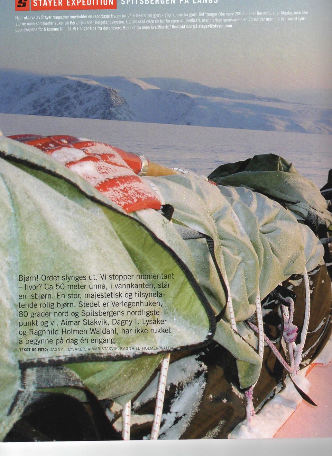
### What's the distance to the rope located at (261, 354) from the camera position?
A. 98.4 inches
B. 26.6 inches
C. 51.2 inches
C

